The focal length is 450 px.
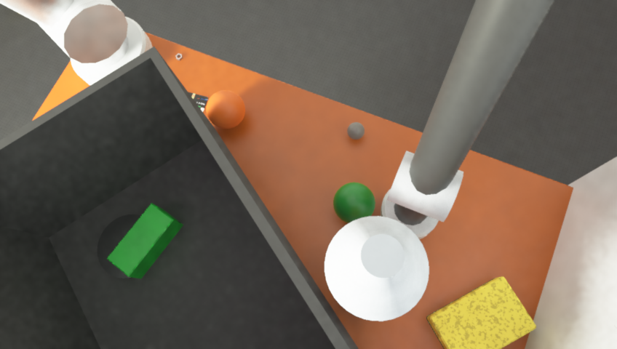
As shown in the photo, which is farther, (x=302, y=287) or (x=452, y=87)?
(x=302, y=287)

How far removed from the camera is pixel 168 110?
576mm

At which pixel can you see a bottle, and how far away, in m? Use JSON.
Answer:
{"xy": [377, 266], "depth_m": 0.307}

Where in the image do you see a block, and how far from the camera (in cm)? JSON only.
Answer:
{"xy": [145, 241], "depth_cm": 60.1}

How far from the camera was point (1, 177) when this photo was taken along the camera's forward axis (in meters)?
0.500

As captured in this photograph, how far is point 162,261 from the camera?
0.636 m

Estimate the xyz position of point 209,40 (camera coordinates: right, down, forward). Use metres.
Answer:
(-0.385, -0.521, 1.749)

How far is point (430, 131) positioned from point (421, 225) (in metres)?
0.220

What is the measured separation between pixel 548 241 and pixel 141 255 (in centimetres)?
54.0

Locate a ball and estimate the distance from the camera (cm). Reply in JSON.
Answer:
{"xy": [356, 131], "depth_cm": 64.4}

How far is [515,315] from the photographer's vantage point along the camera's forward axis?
21.58 inches

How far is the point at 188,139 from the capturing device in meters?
0.662

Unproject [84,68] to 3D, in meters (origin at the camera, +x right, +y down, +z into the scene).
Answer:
(-0.349, -0.165, 0.704)

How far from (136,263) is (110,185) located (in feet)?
0.412

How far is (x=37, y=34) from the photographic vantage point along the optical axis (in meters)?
1.831

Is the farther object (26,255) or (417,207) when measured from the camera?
(26,255)

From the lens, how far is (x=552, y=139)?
1.512 metres

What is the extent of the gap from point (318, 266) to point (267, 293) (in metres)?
0.078

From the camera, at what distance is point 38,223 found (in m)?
0.617
